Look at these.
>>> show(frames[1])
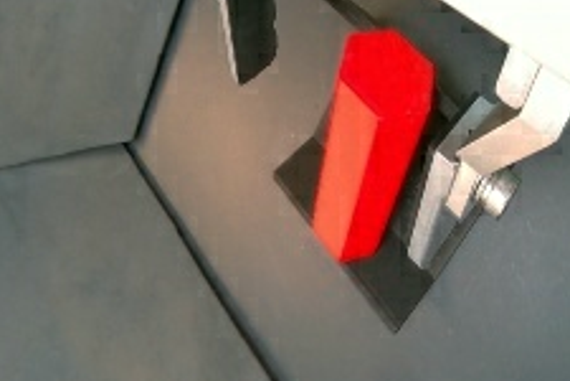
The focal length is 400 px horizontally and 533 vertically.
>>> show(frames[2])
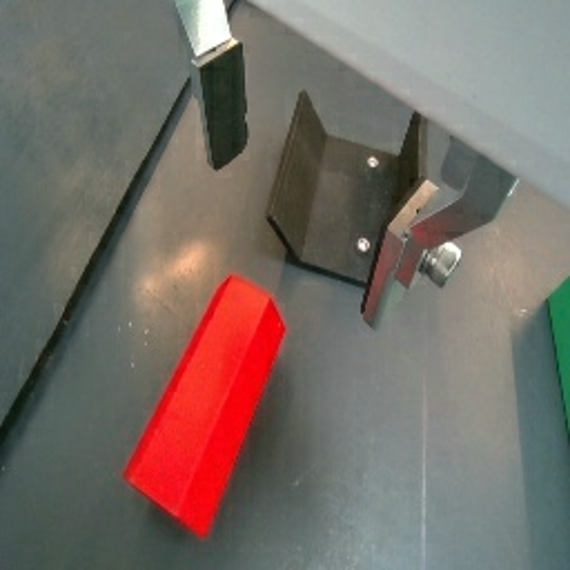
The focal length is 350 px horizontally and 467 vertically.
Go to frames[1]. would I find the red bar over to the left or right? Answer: right
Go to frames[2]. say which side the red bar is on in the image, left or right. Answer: left
